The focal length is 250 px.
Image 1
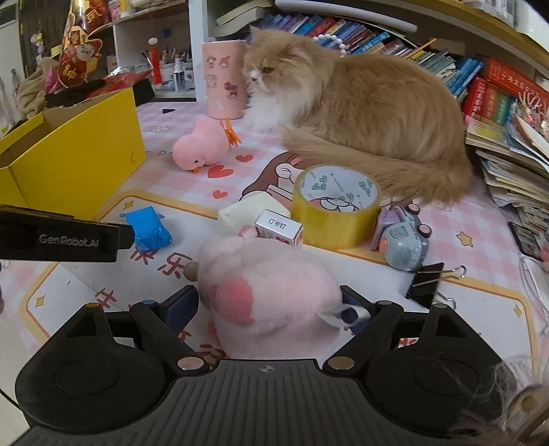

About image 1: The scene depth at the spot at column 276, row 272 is 10 centimeters.
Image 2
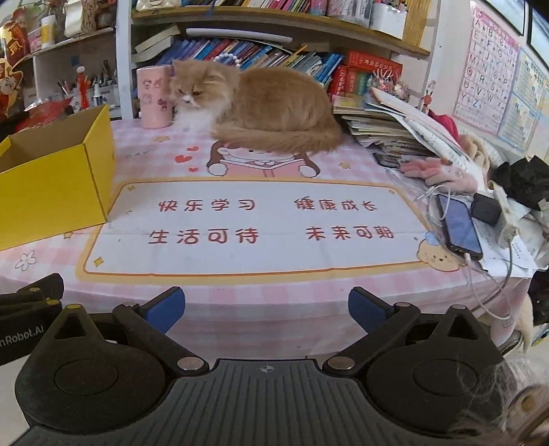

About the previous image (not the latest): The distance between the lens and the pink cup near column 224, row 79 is 42 centimeters.
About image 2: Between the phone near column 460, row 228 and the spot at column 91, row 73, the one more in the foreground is the phone near column 460, row 228.
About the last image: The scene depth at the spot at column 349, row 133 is 66 centimeters.
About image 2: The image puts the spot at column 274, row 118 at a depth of 50 centimeters.
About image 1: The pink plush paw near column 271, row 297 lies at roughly 10 centimeters from the camera.
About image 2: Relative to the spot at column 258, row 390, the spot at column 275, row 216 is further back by 30 centimeters.
